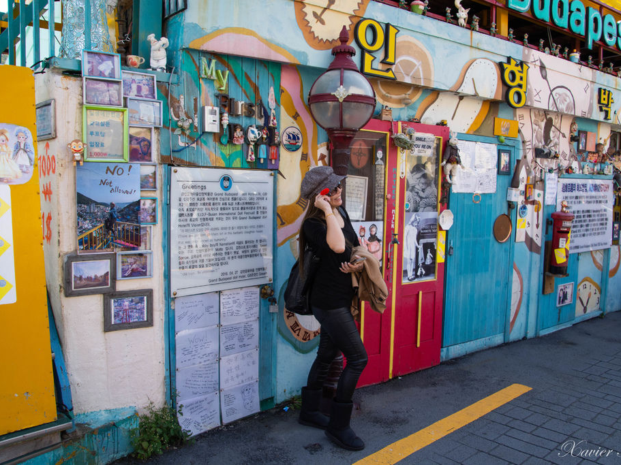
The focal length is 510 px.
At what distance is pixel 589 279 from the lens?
783 centimetres

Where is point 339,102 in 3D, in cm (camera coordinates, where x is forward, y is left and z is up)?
(409, -24, 106)

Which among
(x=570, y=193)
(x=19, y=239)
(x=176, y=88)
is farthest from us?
(x=570, y=193)

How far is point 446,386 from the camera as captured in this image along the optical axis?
16.9 ft

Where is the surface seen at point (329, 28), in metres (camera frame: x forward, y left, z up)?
(4.47, -0.17, 1.81)

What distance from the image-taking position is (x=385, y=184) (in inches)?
198

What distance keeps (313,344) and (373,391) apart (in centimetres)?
83

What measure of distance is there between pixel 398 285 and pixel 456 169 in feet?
4.89

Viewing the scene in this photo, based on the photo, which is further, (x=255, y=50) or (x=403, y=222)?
(x=403, y=222)

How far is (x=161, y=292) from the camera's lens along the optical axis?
379 cm

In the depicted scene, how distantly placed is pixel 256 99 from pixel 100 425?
2718mm

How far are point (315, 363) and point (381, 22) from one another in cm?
322

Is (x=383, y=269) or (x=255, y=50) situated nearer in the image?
(x=255, y=50)

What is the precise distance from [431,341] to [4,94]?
455 centimetres

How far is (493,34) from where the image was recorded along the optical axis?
599cm

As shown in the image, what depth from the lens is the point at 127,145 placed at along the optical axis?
3.50 metres

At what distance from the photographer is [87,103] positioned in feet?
11.1

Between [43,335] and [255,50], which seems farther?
[255,50]

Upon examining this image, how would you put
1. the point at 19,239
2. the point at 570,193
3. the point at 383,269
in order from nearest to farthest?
1. the point at 19,239
2. the point at 383,269
3. the point at 570,193

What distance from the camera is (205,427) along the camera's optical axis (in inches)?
158

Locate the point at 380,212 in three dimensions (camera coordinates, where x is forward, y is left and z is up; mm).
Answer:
(5020, -701, 204)

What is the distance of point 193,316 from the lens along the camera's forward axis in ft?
12.9

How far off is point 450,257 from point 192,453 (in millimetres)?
3478
